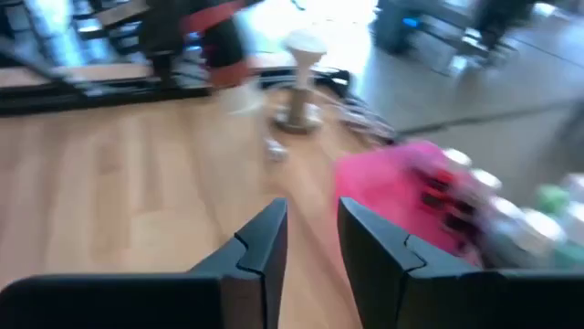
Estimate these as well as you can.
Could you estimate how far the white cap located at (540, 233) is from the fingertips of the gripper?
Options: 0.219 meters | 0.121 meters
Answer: 0.219 meters
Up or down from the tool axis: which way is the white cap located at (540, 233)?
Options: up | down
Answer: down
